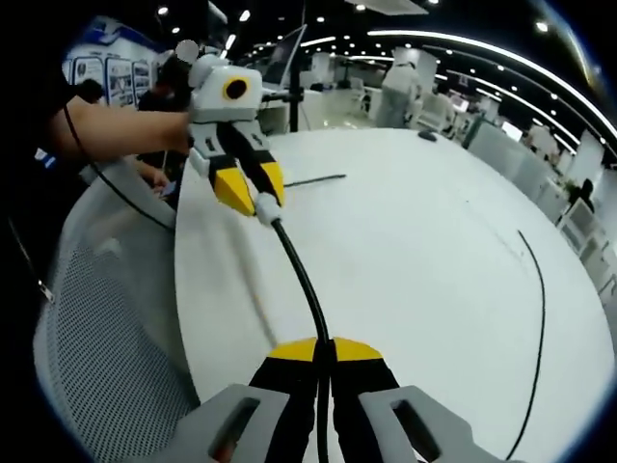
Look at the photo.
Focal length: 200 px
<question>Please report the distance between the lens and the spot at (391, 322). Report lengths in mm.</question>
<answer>Looks like 204mm.</answer>
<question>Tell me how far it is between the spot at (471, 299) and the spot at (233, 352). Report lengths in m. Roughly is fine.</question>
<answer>Roughly 0.31m.</answer>
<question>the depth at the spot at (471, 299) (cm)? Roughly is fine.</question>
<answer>Depth: 22cm.</answer>
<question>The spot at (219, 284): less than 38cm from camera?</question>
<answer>Yes.</answer>
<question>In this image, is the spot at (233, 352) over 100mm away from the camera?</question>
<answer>Yes.</answer>
